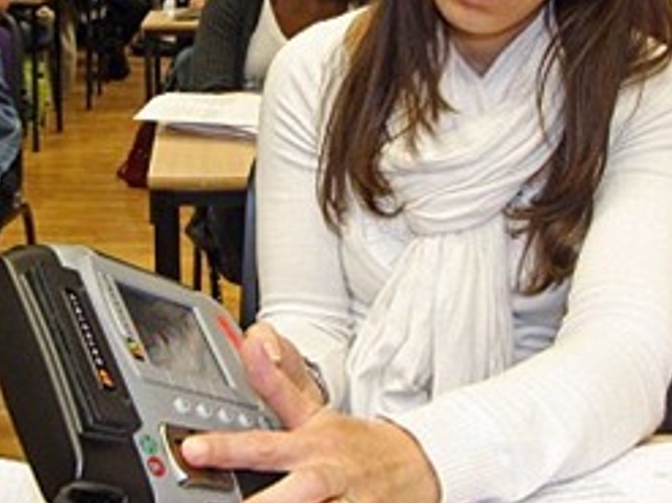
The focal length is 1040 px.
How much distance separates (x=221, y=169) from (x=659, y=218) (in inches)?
37.3

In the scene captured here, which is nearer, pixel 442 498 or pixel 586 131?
pixel 442 498

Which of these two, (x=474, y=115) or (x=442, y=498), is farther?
(x=474, y=115)

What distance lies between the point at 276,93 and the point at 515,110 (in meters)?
0.26

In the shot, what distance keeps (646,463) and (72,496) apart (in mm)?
425

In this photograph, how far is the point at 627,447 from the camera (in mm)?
779

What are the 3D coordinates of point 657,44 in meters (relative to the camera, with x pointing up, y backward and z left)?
(0.19, -1.00, -0.29)

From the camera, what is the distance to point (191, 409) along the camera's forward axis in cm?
55

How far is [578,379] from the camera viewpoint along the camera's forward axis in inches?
30.1

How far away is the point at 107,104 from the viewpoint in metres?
6.55

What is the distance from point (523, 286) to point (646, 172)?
0.49 feet

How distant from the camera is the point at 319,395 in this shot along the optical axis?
88 cm

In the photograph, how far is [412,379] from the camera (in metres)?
0.95

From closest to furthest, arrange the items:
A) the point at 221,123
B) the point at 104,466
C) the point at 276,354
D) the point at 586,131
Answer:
the point at 104,466 < the point at 276,354 < the point at 586,131 < the point at 221,123

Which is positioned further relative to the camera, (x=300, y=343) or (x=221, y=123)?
(x=221, y=123)

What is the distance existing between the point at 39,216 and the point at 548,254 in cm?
327

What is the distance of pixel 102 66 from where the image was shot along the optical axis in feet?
24.4

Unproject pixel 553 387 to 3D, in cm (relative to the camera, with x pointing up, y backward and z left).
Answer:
(-9, -75, -15)

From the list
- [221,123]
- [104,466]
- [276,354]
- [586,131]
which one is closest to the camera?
[104,466]

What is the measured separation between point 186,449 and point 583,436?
1.05 ft

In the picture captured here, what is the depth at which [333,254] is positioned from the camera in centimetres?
104

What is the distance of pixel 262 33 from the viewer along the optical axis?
271cm

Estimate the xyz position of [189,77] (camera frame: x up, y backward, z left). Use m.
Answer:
(0.49, -2.86, 0.41)
